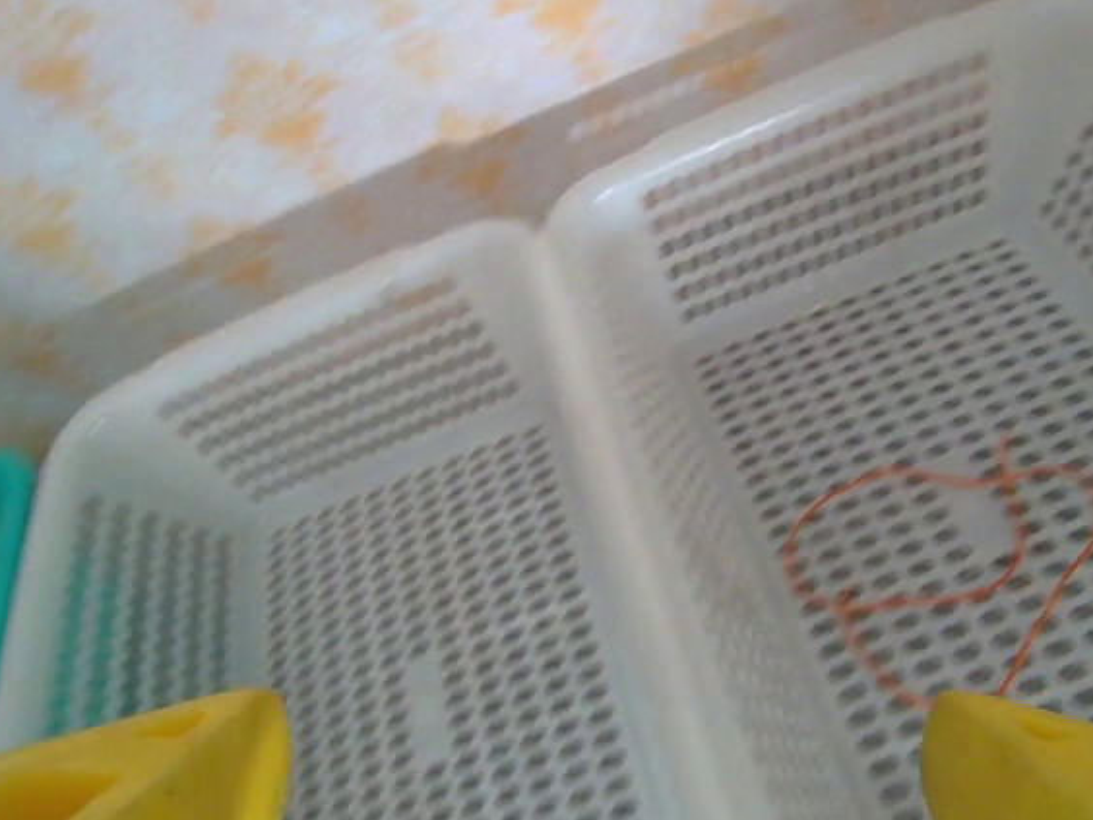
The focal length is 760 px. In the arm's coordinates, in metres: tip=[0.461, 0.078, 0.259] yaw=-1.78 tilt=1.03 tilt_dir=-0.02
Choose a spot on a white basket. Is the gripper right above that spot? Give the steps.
White basket: pixel (469, 497)
Spot straight below the gripper: (757, 817)
Error right in the image ≈ -0.144 m
Error up in the image ≈ 0.163 m
Image right, in the arm's axes = (cos(yaw), sin(yaw)) = (cos(-1.78), sin(-1.78)) = (-0.208, -0.978)
Image up, in the arm's axes = (-sin(yaw), cos(yaw)) = (0.978, -0.208)
Move = error right · image right + error up · image up = -0.144 · (-0.208, -0.978) + 0.163 · (0.978, -0.208) = (0.189, 0.107) m
Target = tip + move = (0.461, 0.078) + (0.189, 0.107) = (0.650, 0.185) m
Distance to move = √(0.189² + 0.107²) = 0.217 m
Lined up (within 0.02 m)? 0.217 ≥ 0.02, so no
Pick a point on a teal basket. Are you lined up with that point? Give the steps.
Teal basket: pixel (4, 475)
Spot straight below the gripper: (757, 817)
Error right in the image ≈ -0.340 m
Error up in the image ≈ 0.156 m
Image right, in the arm's axes = (cos(yaw), sin(yaw)) = (cos(-1.78), sin(-1.78)) = (-0.208, -0.978)
Image up, in the arm's axes = (-sin(yaw), cos(yaw)) = (0.978, -0.208)
Move = error right · image right + error up · image up = -0.340 · (-0.208, -0.978) + 0.156 · (0.978, -0.208) = (0.223, 0.300) m
Target = tip + move = (0.461, 0.078) + (0.223, 0.300) = (0.684, 0.378) m
Distance to move = √(0.223² + 0.300²) = 0.374 m
Lined up (within 0.02 m)? 0.374 ≥ 0.02, so no
